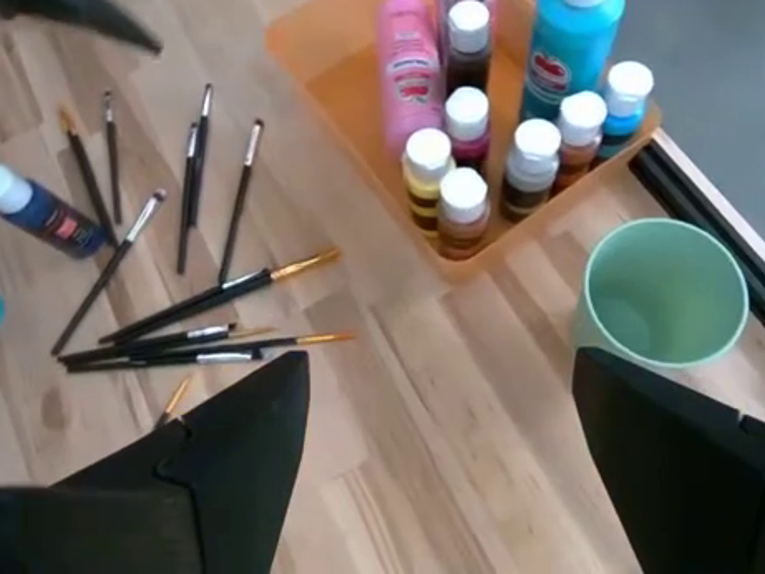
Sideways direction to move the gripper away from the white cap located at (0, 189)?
Right.

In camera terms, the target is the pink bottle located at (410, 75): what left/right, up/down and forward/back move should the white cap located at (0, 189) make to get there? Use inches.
10.6 inches to the right, 3.8 inches up, 2.4 inches forward.

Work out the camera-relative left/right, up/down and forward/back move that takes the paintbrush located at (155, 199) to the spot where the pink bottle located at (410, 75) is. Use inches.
8.4 inches to the right, 3.5 inches up, 1.5 inches back.

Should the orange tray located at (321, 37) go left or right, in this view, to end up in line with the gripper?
Right.

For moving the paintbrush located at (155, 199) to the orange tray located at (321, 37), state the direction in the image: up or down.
Up.

